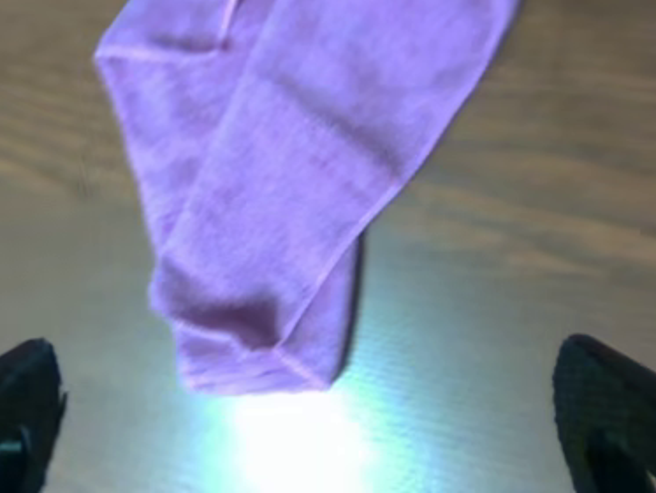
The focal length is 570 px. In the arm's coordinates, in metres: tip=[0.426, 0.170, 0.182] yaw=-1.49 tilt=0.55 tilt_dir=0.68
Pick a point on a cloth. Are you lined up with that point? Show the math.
Cloth: at (305, 34)
Spot straight below the gripper: (427, 251)
Error right in the image ≈ -0.059 m
Error up in the image ≈ 0.107 m
Image right, in the arm's axes = (cos(yaw), sin(yaw)) = (cos(-1.49), sin(-1.49)) = (0.081, -0.997)
Image up, in the arm's axes = (-sin(yaw), cos(yaw)) = (0.997, 0.081)
Move = error right × image right + error up × image up = -0.059 × (0.081, -0.997) + 0.107 × (0.997, 0.081) = (0.102, 0.067) m
New position = tip + move = (0.426, 0.170) + (0.102, 0.067) = (0.528, 0.237) m
Distance to move = √(0.102² + 0.067²) = 0.122 m
Lined up (within 0.02 m)? 0.122 ≥ 0.02, so no
